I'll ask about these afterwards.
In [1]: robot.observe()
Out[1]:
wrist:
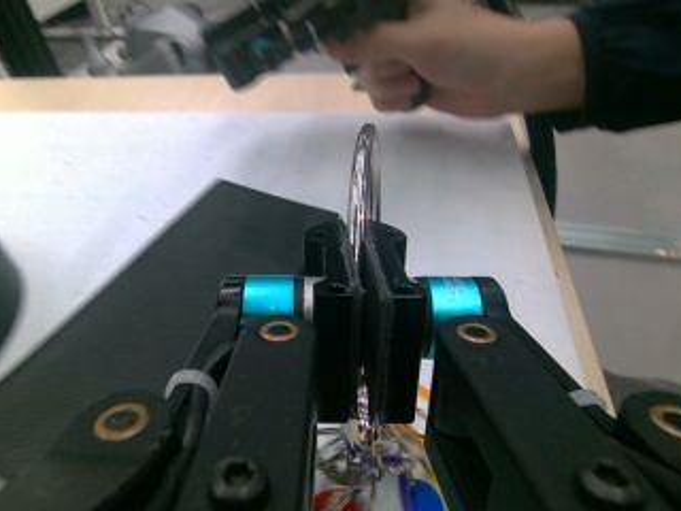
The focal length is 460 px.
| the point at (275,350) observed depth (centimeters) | 7.0 |
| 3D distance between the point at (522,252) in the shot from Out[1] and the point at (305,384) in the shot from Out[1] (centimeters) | 22.4 |
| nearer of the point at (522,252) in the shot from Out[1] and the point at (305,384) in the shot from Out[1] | point at (305,384) in the shot from Out[1] |
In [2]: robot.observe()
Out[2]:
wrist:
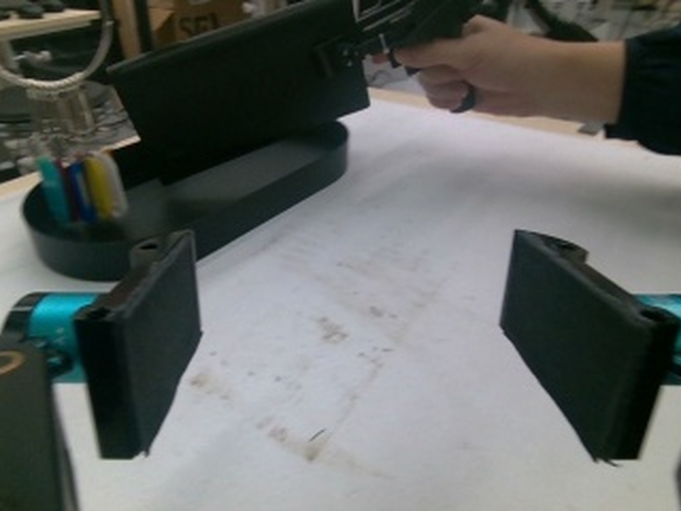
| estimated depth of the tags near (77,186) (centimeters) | 31.0 |
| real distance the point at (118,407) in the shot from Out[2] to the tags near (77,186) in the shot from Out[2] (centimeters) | 29.1 |
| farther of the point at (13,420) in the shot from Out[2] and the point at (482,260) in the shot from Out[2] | point at (482,260) in the shot from Out[2] |
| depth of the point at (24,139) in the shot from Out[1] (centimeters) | 37.7 |
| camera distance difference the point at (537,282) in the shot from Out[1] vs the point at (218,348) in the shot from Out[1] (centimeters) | 16.6 |
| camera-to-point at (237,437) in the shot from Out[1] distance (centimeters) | 5.3 |
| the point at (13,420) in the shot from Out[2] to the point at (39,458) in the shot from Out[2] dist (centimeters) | 0.8 |
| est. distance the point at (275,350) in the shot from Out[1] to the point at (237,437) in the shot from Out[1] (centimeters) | 1.8 |
